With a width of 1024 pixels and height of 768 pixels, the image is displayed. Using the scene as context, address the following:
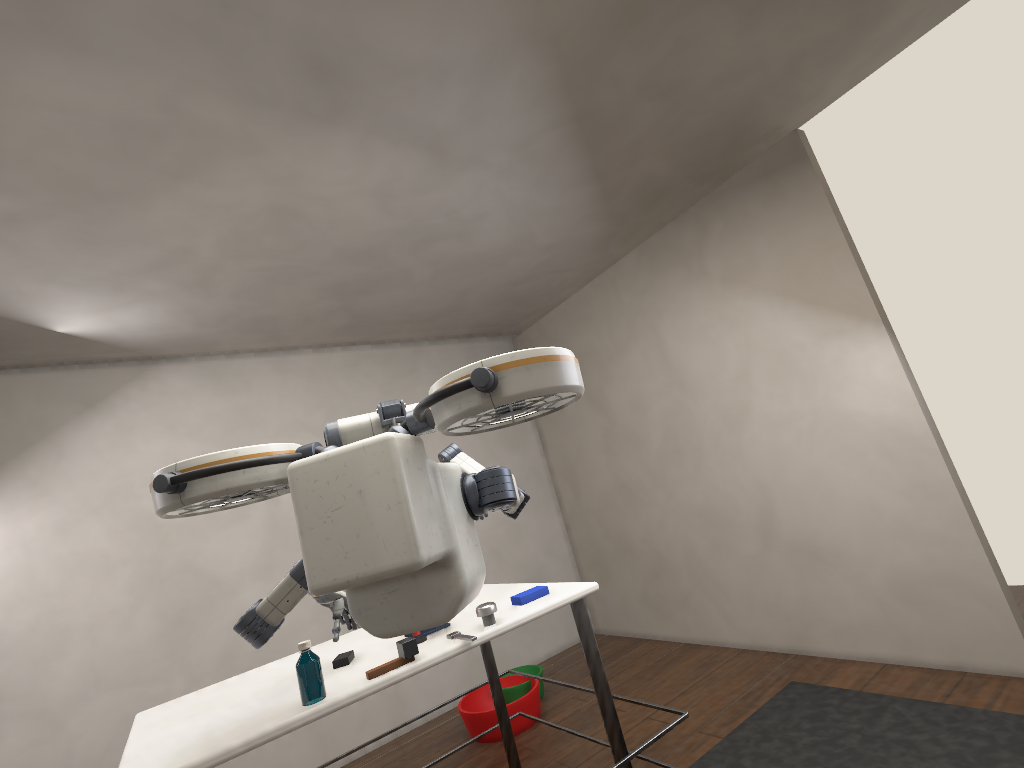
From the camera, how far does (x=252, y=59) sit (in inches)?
53.33

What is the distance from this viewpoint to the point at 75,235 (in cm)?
179.9

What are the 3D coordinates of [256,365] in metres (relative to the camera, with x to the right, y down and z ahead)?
(-1.552, -0.112, 3.174)

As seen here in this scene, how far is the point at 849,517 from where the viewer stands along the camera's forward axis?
2299 mm

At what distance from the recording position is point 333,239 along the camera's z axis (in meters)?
2.250

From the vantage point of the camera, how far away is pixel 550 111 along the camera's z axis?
6.063 ft

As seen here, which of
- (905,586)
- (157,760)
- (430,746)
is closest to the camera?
(157,760)

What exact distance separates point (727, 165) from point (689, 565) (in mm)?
2180

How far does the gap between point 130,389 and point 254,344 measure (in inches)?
25.65

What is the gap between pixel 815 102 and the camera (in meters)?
2.243

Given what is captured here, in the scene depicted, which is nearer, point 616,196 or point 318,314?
point 616,196

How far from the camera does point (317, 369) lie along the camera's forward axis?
11.022 ft

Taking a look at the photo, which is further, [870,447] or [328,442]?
[870,447]

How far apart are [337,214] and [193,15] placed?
0.895m

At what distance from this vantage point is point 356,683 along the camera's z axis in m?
1.254

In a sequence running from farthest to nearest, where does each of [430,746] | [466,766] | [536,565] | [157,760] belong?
[536,565], [430,746], [466,766], [157,760]

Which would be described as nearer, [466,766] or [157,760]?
[157,760]

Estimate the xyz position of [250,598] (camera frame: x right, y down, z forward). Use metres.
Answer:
(-1.391, 1.141, 2.781)

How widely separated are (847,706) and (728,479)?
1.070 metres

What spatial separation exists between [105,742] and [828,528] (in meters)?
3.386

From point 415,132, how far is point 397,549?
1447 mm

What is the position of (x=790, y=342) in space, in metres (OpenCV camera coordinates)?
(1.292, -0.193, 2.426)

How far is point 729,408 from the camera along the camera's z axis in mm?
2719
